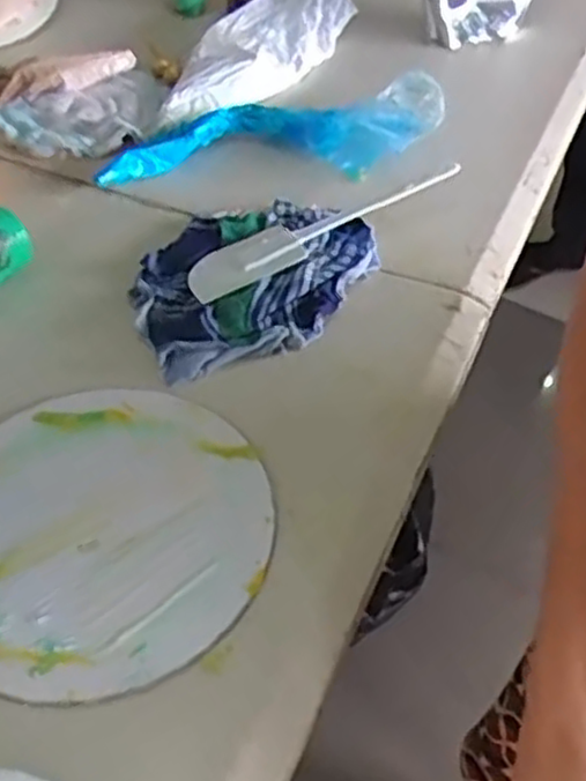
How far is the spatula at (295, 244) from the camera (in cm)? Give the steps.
Endpoints: (189, 287), (461, 168)
True size: about 21.5 cm
Apparent size = sqrt((461 - 189)^2 + (287 - 168)^2) = 297 px
Focal length: about 830 px
Depth = focal length * true size / apparent size = 830 * 21.5 / 297 = 60.1 cm
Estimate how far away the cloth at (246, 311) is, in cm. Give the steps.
Endpoints: (135, 316), (377, 245)
True size: about 17.7 cm
Apparent size = sqrt((377 - 135)^2 + (316 - 245)^2) = 252 px
Depth = focal length * true size / apparent size = 830 * 17.7 / 252 = 58.3 cm
